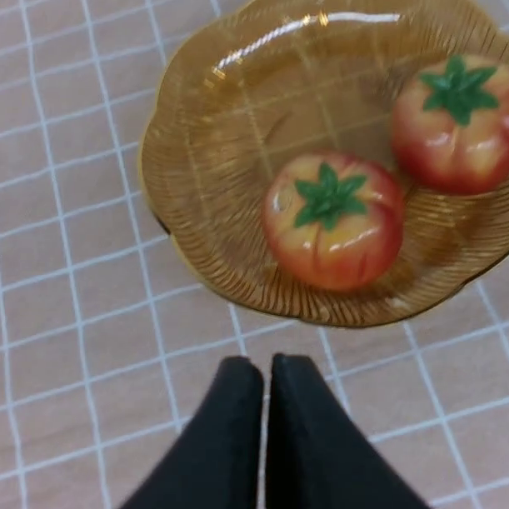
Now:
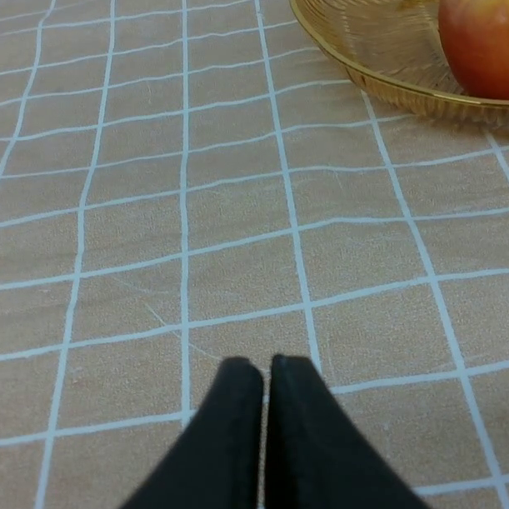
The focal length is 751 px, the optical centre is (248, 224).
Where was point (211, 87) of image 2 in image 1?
[86, 236]
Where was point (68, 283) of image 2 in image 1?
[16, 478]
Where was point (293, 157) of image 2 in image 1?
[167, 336]
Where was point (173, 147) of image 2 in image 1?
[68, 318]
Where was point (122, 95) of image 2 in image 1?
[10, 248]
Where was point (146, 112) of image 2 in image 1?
[36, 274]
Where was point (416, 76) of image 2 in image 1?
[253, 222]
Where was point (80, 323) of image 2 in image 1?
out of view
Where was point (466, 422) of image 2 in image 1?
out of view
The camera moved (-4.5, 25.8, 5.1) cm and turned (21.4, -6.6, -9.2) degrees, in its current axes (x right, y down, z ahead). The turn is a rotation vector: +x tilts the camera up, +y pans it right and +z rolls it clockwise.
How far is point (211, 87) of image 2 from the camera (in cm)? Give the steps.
Same point in image 1: (86, 236)
Lens distortion: small
With the camera's turn undone = (86, 236) rotated by (-21.4, 6.6, 9.2) degrees = (143, 507)
Shift in y = 507 − 87 = 420 px
Pixels from centre = 507 − 224 = 283 px
Depth = (focal length × move down − pixels from centre × move ahead) / shift = (751 × 25.8 − 283 × 5.1) / 420 = (19375.8 − 1443.3) / 420 = 17932.5 / 420 = 42.7 cm
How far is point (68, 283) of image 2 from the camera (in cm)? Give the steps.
Same point in image 1: (16, 478)
Lens distortion: small
With the camera's turn undone = (16, 478) rotated by (-21.4, 6.6, 9.2) degrees = (0, 791)
Shift in y = 791 − 283 = 508 px
Pixels from centre = 791 − 224 = 567 px
Depth = (focal length × move down − pixels from centre × move ahead) / shift = (751 × 25.8 − 567 × 5.1) / 508 = (19375.8 − 2891.7) / 508 = 16484.1 / 508 = 32.4 cm
